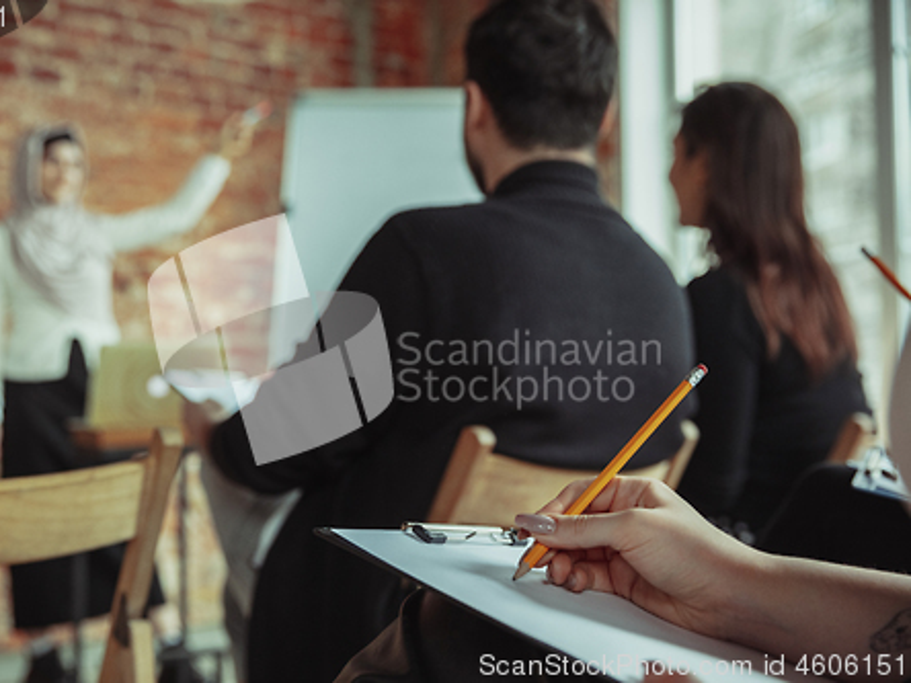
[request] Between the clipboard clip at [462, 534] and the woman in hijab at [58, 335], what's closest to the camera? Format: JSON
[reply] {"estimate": "clipboard clip"}
